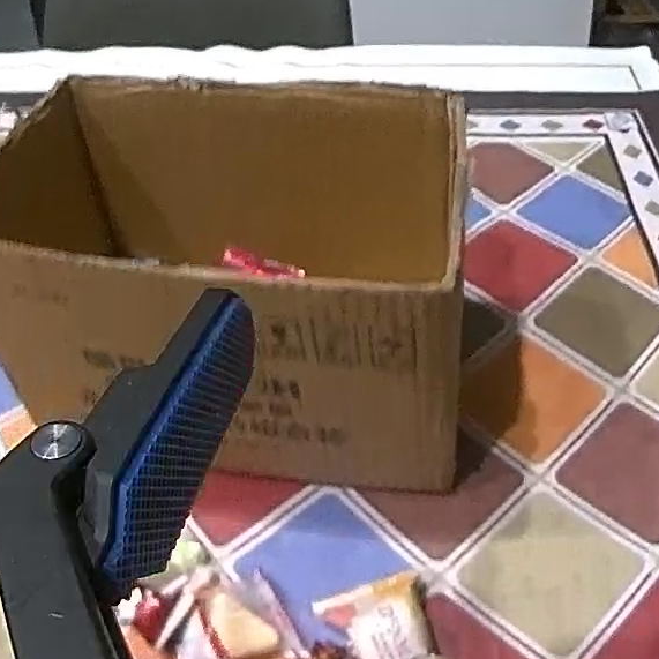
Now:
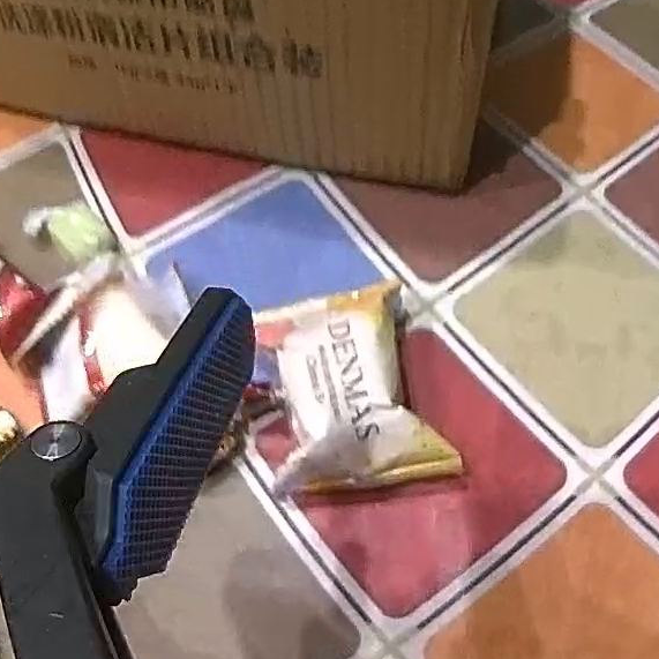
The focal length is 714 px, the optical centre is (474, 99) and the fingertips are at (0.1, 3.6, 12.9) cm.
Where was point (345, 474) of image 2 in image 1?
out of view
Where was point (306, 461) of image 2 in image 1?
out of view
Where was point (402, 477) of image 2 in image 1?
out of view
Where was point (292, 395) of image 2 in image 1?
[363, 655]
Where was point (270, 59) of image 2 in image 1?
[306, 434]
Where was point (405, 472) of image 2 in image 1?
out of view
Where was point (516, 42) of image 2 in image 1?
[478, 354]
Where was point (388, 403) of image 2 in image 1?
[424, 653]
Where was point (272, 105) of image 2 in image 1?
[310, 455]
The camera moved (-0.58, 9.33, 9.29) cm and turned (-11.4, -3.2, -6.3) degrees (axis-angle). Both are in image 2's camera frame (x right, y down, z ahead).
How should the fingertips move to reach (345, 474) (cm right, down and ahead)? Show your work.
Match in image 1: out of view, so can't triangulate
Depth ≈ 16.4 cm
Right of the camera ≈ -3.3 cm
Down from the camera ≈ 9.7 cm
Offset = (right, down, depth) - fingertips = (-3.3, 9.7, 16.4) - (0.1, 3.6, 12.9) = (-3.4, 6.1, 3.5) cm
If I closed now, would that point be between the fingertips? no
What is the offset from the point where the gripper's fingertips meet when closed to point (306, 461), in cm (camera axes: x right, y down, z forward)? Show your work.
Match in image 1: out of view, so can't triangulate
Depth ≈ 16.0 cm
Right of the camera ≈ -4.2 cm
Down from the camera ≈ 9.1 cm
Offset = (right, down, depth) - fingertips = (-4.2, 9.1, 16.0) - (0.1, 3.6, 12.9) = (-4.3, 5.5, 3.1) cm
If I closed now, would that point be between the fingertips? no
